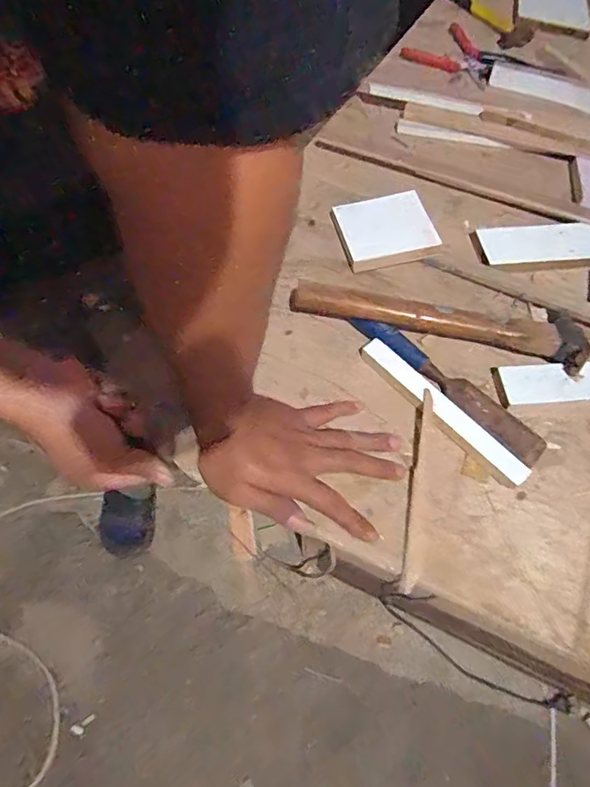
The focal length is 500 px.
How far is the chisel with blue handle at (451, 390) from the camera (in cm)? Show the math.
Opposite edges: (360, 318), (538, 460)
Actual span ≈ 23.8 cm
Apparent span = √((538 - 360)² + (460 - 318)²) = 228 px
Distance from the camera = focal length × actual span / apparent span = 500 × 23.8 / 228 = 52.2 cm
